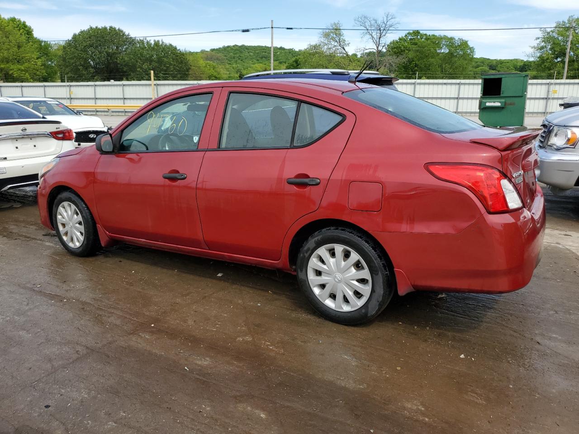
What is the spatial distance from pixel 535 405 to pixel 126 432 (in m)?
2.13

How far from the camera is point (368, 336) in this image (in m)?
3.39

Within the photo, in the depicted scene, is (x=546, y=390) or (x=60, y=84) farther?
(x=60, y=84)

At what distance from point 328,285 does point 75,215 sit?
9.37ft

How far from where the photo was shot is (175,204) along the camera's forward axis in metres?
4.08

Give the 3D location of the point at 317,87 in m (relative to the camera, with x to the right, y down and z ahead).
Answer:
(0.21, -0.95, 3.63)

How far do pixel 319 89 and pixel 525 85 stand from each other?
41.9 feet

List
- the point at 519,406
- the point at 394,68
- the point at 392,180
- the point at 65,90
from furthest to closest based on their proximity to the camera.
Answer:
1. the point at 394,68
2. the point at 65,90
3. the point at 392,180
4. the point at 519,406

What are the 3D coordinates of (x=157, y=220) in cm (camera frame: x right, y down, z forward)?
(-114, 3, 426)

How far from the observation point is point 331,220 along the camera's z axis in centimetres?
340

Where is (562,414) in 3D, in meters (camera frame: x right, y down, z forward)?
(1.41, 1.02, 2.55)

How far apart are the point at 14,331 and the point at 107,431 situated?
4.99ft

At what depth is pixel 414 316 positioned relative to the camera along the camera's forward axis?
3.70 metres

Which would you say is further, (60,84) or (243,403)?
(60,84)

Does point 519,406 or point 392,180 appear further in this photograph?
point 392,180

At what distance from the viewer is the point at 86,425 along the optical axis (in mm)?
2504

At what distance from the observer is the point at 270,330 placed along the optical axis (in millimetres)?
3500

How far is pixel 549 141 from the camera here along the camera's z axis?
245 inches

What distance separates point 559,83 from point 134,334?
107ft

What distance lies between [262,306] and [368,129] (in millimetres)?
1609

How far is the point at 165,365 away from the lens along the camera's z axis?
120 inches

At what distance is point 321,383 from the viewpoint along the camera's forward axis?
2855 millimetres

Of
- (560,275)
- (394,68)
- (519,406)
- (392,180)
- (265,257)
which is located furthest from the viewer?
(394,68)
